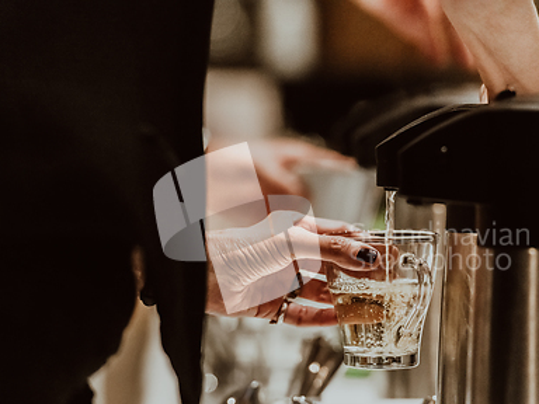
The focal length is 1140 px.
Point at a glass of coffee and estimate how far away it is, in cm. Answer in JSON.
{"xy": [385, 299], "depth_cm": 81.9}
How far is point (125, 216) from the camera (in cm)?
93.5
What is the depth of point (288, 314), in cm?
95.3
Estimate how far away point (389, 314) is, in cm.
82.2
